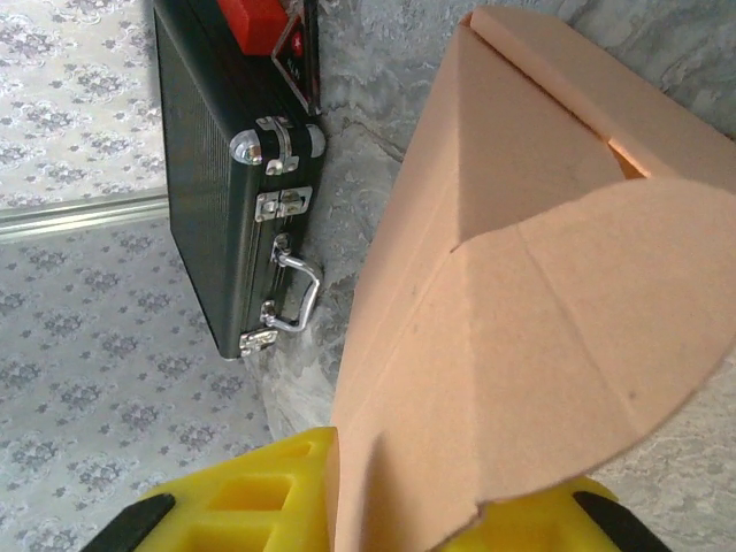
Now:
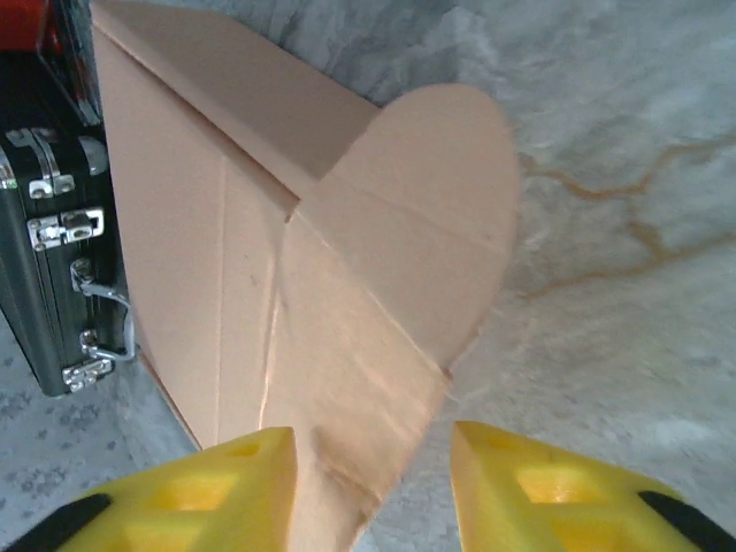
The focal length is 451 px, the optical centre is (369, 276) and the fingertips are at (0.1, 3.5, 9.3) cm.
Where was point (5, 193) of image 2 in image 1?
[249, 168]
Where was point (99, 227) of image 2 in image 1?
[305, 205]
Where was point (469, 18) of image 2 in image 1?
out of view
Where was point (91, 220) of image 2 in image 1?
[301, 198]
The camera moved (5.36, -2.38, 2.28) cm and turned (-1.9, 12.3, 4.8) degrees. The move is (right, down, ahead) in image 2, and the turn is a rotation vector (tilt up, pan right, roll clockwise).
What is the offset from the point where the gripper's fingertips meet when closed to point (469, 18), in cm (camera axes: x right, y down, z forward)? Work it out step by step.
Match in image 1: out of view, so can't triangulate
Depth by eye ≈ 9.3 cm
Right of the camera = (x - centre x) * depth / focal length = (469 - 369) * 9.3 / 451 = 2.1 cm
Down from the camera = (y - centre y) * depth / focal length = (18 - 276) * 9.3 / 451 = -5.3 cm
Offset = (right, down, depth) - fingertips = (2.1, -5.3, 9.3) - (0.1, 3.5, 9.3) = (2.0, -8.8, 0.0) cm
Is that point where the fingertips would close? no
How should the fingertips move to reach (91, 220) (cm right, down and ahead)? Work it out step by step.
Match in image 1: (301, 198)
Lens distortion: small
Without the rotation = (301, 198) rotated by (1.9, -12.3, -4.8) degrees = (189, 188)
Disparity in x = 189 - 91 = 98 px
Pixels from centre = 189 - 369 = -180 px
Depth = (focal length * move right - pixels from centre * move ahead) / disparity = (451 * 5.36 - (-180) * 2.28) / 98 = (2417.36 - (-410.4)) / 98 = 2827.76 / 98 = 28.9 cm
Right of the camera ≈ -18.1 cm
Down from the camera ≈ -3.7 cm
Offset = (right, down, depth) - fingertips = (-18.1, -3.7, 28.9) - (0.1, 3.5, 9.3) = (-18.2, -7.2, 19.6) cm
Is that point where the fingertips would close? no
